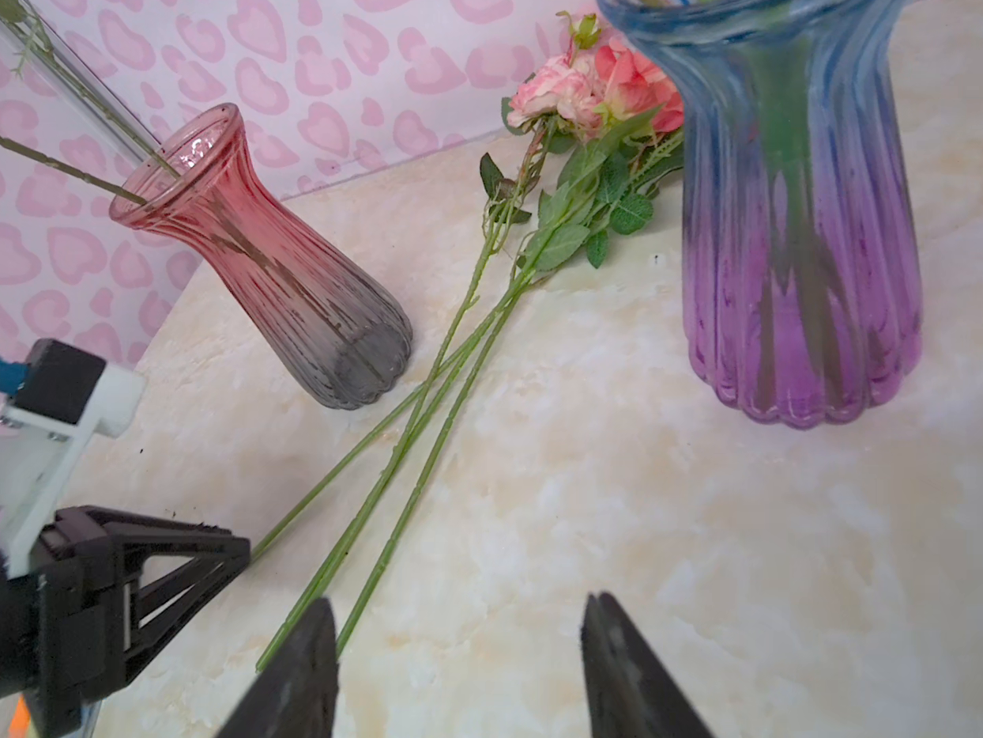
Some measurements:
How distant is the purple-blue vase at (803,240) from the gripper fingertips?
Around 19.0 centimeters.

